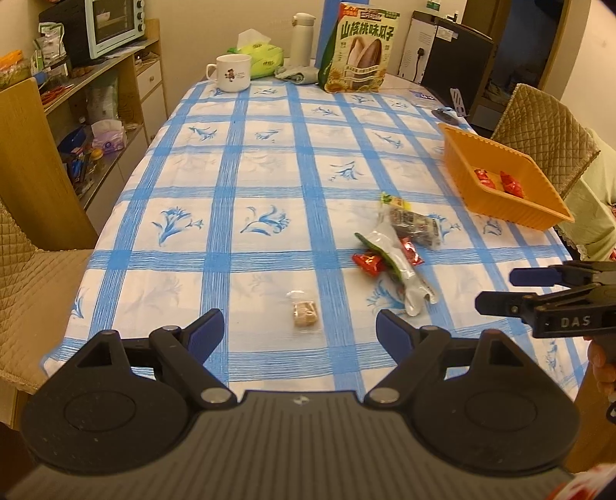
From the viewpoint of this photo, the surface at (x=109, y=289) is 257 mm away.
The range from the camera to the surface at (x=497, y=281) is 322 mm.
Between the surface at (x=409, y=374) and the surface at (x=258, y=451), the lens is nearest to the surface at (x=258, y=451).
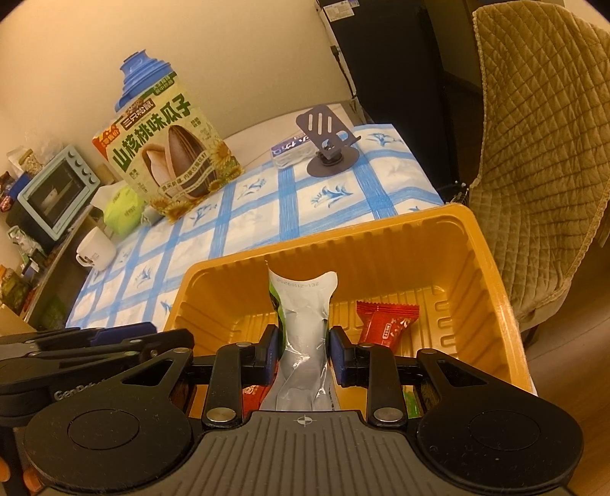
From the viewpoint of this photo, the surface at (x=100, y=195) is 584 mm away.
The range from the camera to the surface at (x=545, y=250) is 494 mm.
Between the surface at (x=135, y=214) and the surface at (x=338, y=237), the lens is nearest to the surface at (x=338, y=237).
